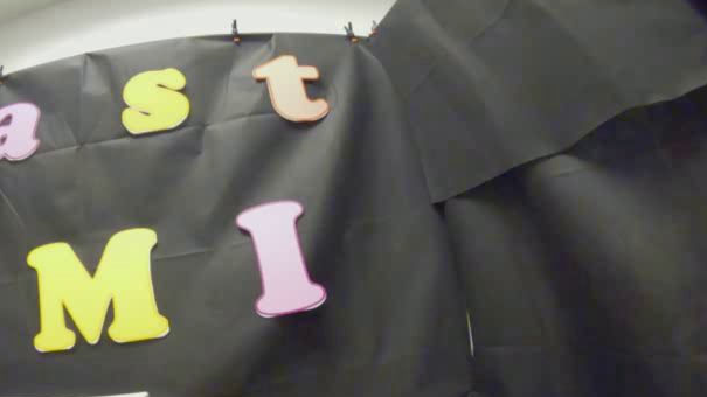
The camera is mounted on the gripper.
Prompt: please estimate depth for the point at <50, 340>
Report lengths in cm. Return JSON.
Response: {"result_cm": 56.8}

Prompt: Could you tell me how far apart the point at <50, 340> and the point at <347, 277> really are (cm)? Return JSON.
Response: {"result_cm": 73.5}

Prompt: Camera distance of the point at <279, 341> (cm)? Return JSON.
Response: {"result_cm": 75.9}

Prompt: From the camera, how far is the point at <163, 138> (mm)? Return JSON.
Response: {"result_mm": 891}

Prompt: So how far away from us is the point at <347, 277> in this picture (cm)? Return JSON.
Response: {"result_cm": 88.3}

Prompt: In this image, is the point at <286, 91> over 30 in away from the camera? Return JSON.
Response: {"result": true}

